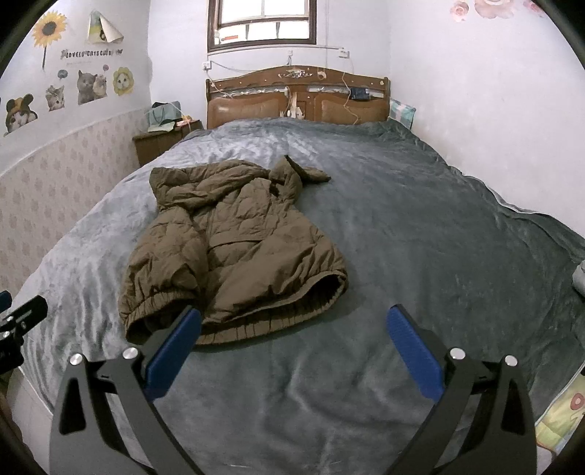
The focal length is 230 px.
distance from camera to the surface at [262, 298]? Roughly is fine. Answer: 364 mm
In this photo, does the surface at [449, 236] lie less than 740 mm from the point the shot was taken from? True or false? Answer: True
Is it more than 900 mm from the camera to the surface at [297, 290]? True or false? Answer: False
